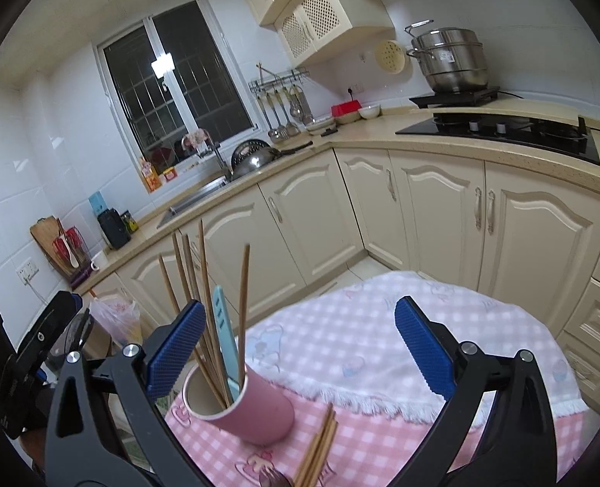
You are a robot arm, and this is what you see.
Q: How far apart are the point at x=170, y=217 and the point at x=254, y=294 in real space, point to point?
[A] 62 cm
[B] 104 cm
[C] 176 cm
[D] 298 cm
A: A
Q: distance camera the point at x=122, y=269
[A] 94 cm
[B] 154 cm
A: A
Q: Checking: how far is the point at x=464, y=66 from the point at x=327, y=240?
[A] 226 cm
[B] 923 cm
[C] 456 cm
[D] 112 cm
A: D
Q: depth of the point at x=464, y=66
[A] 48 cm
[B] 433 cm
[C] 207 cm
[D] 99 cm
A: A
